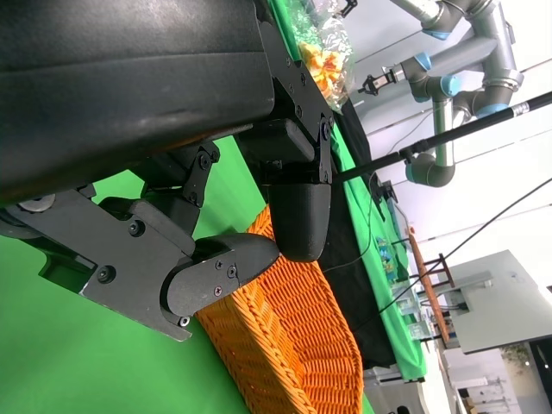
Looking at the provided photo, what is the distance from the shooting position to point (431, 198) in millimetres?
1991

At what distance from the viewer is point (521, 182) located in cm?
186.6

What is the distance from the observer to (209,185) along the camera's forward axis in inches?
17.92

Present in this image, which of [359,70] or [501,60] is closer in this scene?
[501,60]

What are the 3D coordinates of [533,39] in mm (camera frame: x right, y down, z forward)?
(1210, -811, 1604)

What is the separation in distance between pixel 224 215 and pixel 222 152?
0.112 meters

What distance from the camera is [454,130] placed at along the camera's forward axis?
2.582ft

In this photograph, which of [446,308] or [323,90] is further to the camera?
[446,308]

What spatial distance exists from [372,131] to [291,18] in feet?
3.923

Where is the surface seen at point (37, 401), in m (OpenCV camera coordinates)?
(-0.150, 0.119, 0.205)

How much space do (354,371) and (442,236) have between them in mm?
1784

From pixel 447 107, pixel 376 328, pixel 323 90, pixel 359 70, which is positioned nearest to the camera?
pixel 323 90

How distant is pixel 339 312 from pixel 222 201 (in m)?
0.231

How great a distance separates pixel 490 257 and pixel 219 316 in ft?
5.380

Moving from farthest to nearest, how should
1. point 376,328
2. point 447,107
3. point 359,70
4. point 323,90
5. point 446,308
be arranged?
point 359,70 > point 446,308 > point 447,107 > point 376,328 > point 323,90

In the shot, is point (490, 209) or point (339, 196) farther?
point (490, 209)

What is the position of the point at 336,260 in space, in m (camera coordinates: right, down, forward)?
(0.158, 0.152, 0.972)

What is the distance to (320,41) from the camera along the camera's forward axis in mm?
846

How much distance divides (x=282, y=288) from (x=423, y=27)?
143.1cm

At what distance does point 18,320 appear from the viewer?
0.690ft

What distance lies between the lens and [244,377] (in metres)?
0.353

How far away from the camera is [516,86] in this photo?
145.4 cm

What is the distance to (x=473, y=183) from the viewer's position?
6.294 feet
